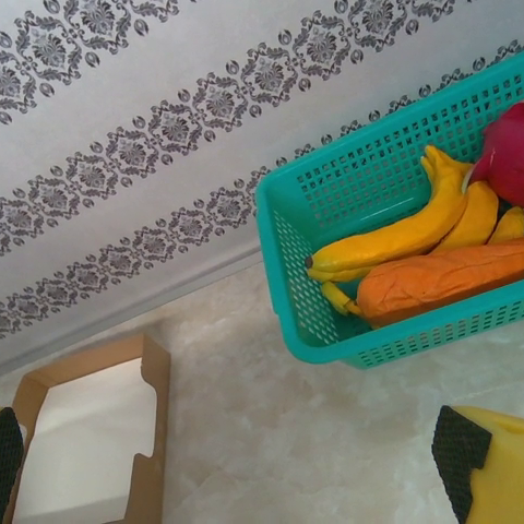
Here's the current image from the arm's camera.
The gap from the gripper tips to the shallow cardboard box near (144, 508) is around thirty-nine centimetres.
